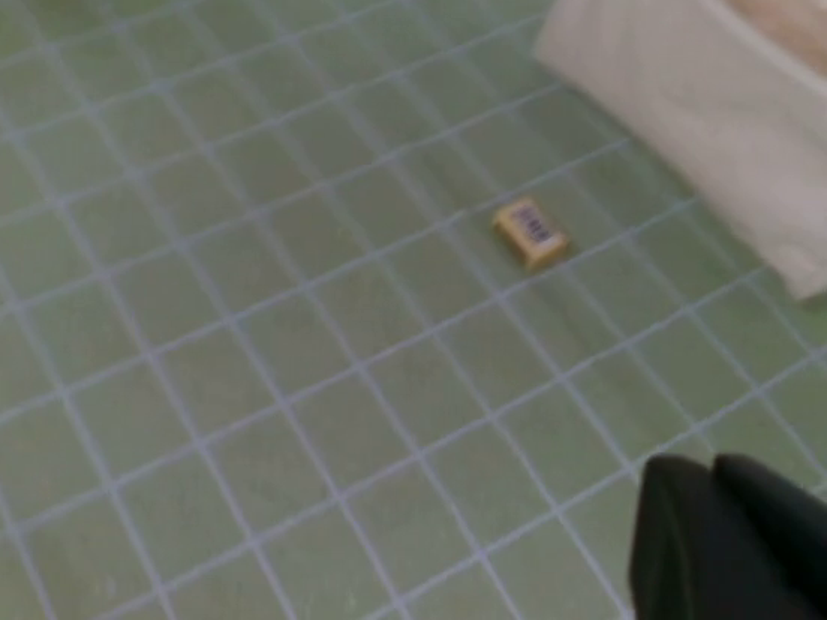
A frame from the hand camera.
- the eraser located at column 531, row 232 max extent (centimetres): 3.5
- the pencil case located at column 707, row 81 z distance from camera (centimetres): 41.8
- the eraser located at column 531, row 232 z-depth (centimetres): 44.2
